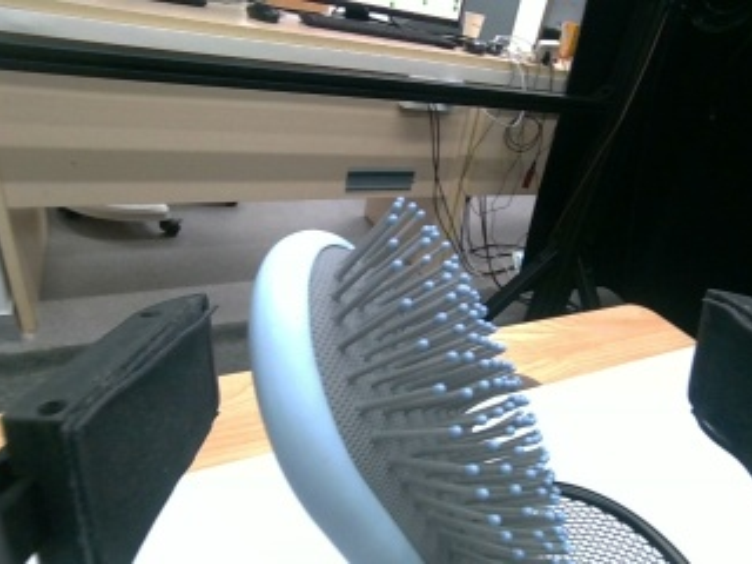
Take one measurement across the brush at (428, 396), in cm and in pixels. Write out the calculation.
True size ≈ 4.8 cm
Edges: (275, 453), (514, 366)
Apparent size = sqrt((514 - 275)^2 + (453 - 366)^2) = 254 px
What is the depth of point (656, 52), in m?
1.191
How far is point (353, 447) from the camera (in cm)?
8.5
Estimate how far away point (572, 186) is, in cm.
137.7
